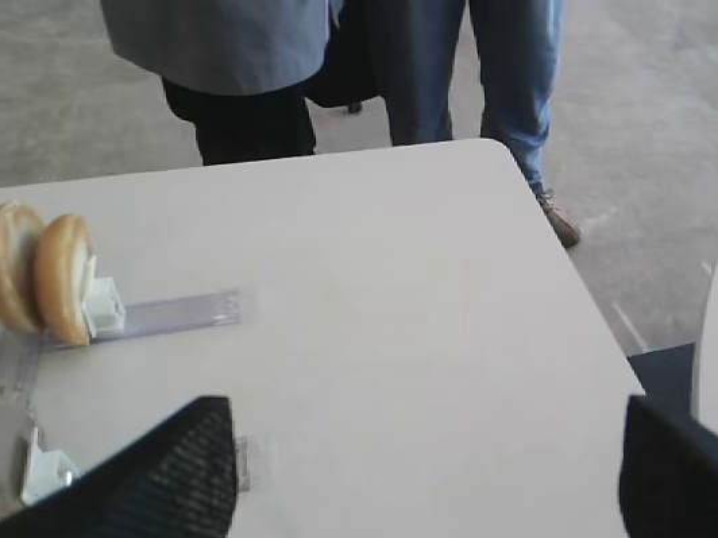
Should the hand be moved left or right to match up with the bun halves?
Left.
how far in front of the tool tip is the bun halves, along the approach
No need to be exact.
323mm.
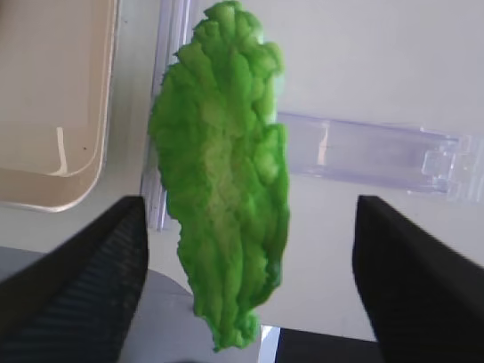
Should the hand be moved left or right to match up with the unfilled holder located at (x=374, y=154)?
Right.
how far in front of the tool tip is the unfilled holder located at (x=374, y=154), along the approach
No need to be exact.
116mm.
